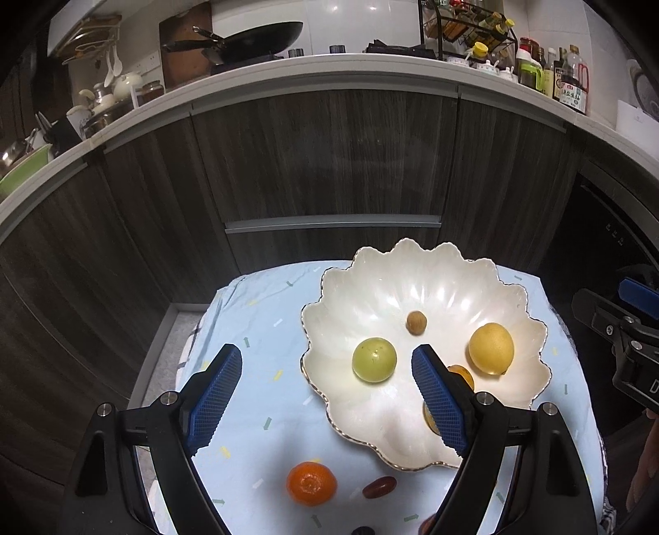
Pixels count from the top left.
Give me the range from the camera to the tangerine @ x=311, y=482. 7 inches
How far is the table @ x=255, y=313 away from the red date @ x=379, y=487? 11 inches
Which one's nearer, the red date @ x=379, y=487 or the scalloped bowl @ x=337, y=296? The red date
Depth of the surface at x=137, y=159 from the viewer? 19 inches
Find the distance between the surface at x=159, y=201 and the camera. 23 inches
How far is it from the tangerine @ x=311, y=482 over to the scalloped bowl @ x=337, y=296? 8 inches
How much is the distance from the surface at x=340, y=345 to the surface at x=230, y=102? 20 inches
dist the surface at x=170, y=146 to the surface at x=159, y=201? 7 inches
